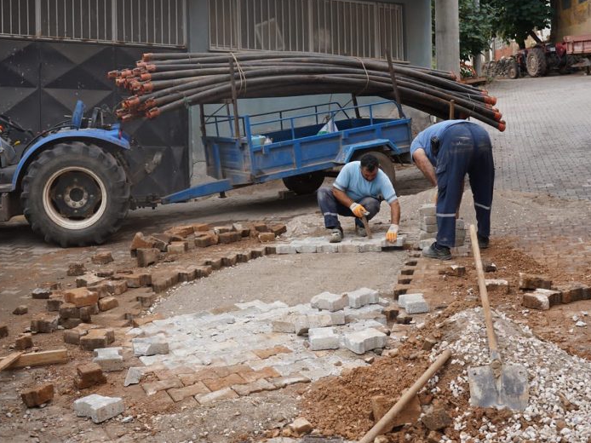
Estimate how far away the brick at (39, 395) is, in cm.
457.4
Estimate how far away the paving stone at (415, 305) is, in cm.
580.1
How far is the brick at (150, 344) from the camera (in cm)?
531.2
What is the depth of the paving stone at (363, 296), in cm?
609.8
